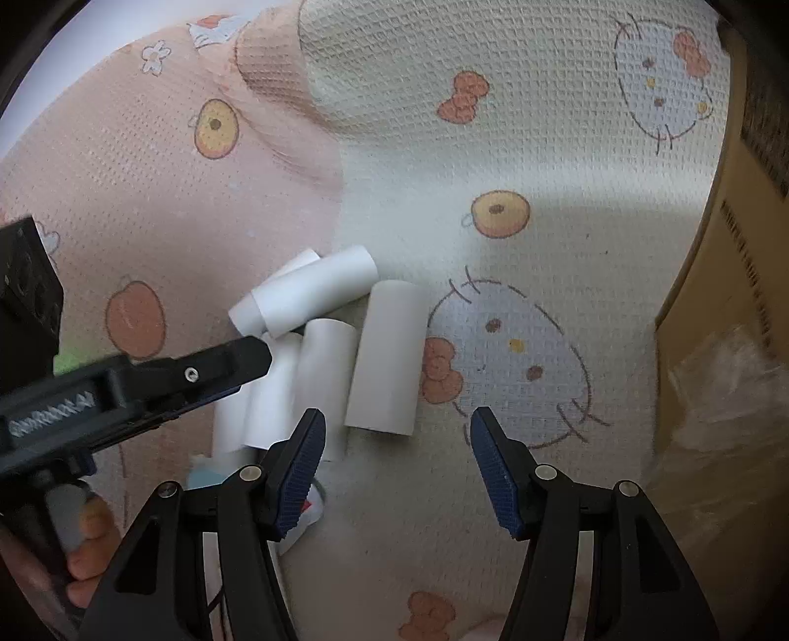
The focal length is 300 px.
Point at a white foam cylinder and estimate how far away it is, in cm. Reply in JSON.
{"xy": [384, 388], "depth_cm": 20.7}
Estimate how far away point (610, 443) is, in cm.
14.0
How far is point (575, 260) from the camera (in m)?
0.20
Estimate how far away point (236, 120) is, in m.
0.19
